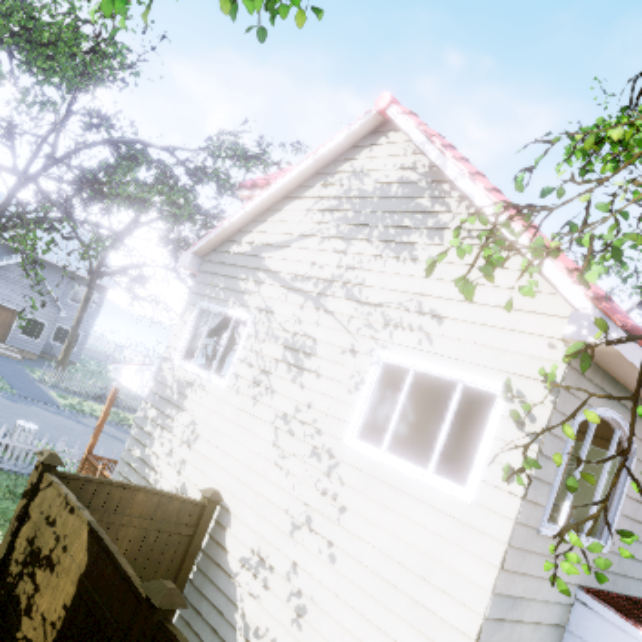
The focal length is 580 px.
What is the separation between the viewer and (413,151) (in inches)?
366

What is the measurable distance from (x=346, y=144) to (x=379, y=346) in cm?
400

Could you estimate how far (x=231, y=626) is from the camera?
840 cm

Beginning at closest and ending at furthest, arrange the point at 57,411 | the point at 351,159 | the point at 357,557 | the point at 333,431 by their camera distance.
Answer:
the point at 357,557 → the point at 333,431 → the point at 351,159 → the point at 57,411

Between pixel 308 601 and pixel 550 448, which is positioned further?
pixel 308 601

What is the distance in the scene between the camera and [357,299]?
29.5 ft

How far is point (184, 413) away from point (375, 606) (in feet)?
17.3

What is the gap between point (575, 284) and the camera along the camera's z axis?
21.6 ft

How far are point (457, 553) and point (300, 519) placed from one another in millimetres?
2350

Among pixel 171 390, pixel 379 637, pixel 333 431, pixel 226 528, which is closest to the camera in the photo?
pixel 379 637

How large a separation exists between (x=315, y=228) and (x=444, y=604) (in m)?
6.11

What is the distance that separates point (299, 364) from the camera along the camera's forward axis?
934 centimetres

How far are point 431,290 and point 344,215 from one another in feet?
8.08

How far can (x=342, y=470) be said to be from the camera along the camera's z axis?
8.08 meters

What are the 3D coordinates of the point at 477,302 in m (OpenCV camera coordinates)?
(1.91, -0.26, 7.61)

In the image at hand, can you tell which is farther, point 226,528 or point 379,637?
point 226,528

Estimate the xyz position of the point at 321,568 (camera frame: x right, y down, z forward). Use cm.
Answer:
(-5, 319, 777)

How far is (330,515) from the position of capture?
795 cm

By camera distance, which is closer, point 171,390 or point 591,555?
point 591,555

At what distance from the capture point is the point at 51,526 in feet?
21.8

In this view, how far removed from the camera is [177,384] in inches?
450

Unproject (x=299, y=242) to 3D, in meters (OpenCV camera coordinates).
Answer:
(-0.44, -1.43, 10.41)

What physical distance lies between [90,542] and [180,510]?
2937 millimetres
